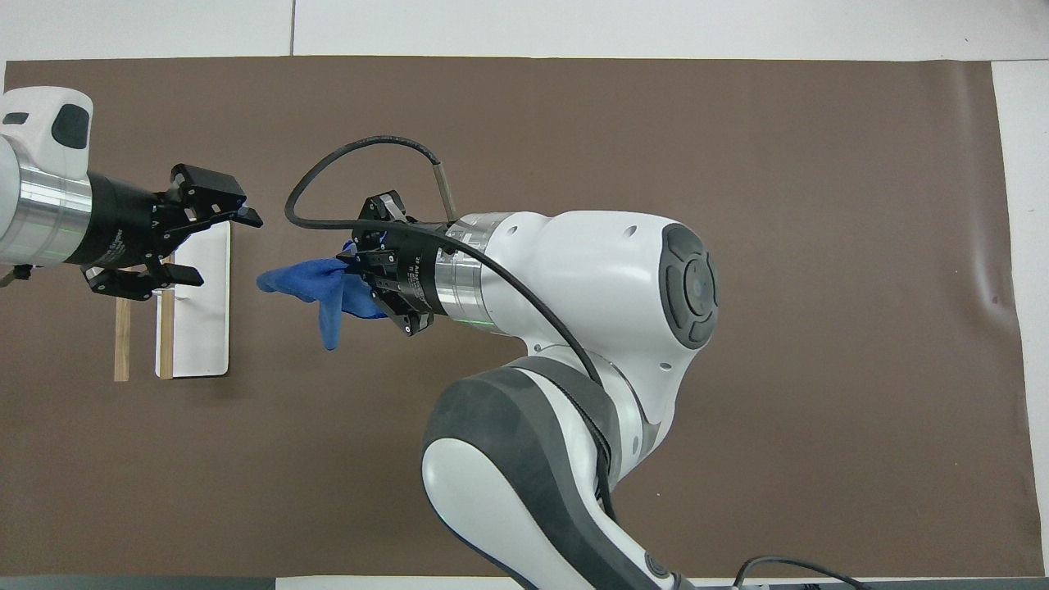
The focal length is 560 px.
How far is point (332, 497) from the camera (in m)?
0.820
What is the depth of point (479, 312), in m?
0.378
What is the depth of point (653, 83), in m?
0.892
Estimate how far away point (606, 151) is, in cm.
88.2
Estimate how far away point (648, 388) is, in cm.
33.5
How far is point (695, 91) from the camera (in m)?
0.891
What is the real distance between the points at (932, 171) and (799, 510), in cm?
56.4
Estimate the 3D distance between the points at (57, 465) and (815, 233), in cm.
119.0
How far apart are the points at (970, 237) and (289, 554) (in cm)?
112.8
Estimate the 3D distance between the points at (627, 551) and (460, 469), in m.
0.090
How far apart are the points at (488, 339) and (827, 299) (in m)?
0.517
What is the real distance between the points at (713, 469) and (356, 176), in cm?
70.4
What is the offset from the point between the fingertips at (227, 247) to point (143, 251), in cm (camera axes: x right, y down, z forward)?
-0.4, 1.4, -12.1
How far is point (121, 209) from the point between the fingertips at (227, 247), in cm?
14.6
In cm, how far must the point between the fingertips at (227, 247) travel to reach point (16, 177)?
21.8
